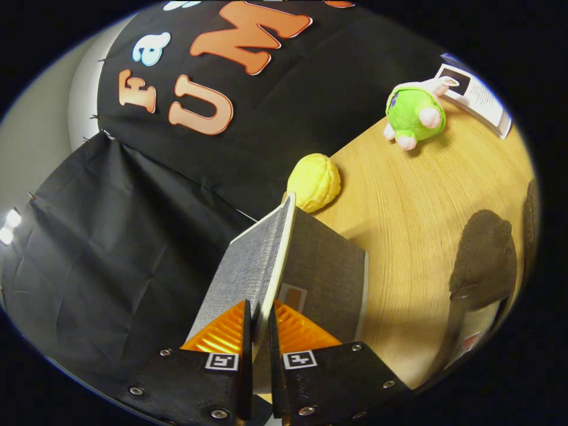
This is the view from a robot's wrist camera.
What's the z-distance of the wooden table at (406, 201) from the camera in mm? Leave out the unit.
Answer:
296
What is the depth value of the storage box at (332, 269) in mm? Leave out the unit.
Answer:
221
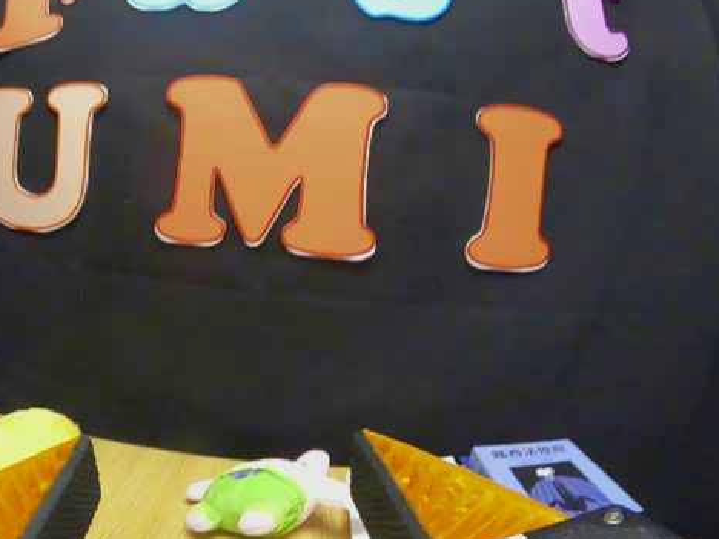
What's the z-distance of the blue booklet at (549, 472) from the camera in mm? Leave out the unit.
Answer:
580
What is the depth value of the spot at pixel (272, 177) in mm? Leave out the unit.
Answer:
801
